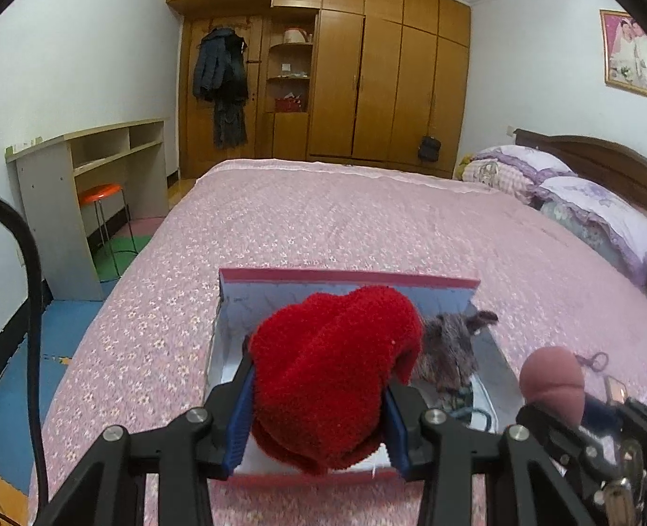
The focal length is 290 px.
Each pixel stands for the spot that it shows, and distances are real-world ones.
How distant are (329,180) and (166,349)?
0.845 metres

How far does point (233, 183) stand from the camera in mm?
868

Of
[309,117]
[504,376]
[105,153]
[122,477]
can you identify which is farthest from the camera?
[309,117]

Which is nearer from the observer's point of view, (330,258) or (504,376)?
(504,376)

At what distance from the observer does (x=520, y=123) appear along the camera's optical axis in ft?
6.047

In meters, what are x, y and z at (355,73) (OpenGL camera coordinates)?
(0.315, 1.794, -2.313)

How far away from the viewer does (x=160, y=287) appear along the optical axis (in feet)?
1.209

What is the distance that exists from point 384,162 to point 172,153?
226.7cm

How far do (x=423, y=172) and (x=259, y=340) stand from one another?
315.5cm

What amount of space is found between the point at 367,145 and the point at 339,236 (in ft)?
7.926

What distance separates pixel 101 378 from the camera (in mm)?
220

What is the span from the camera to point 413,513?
0.157 meters

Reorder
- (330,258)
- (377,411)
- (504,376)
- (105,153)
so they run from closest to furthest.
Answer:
(377,411), (504,376), (330,258), (105,153)

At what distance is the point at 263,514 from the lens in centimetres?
15.1

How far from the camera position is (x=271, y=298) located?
0.905 ft

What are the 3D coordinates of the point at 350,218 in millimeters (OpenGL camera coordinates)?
(63, 106, -679)

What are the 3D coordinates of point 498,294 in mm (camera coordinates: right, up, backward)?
(312, -51, -450)

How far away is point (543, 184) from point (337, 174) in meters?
1.006

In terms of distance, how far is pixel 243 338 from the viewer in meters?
0.296

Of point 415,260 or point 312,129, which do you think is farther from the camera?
point 312,129

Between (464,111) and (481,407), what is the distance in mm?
3248

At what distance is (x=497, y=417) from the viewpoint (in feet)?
0.762
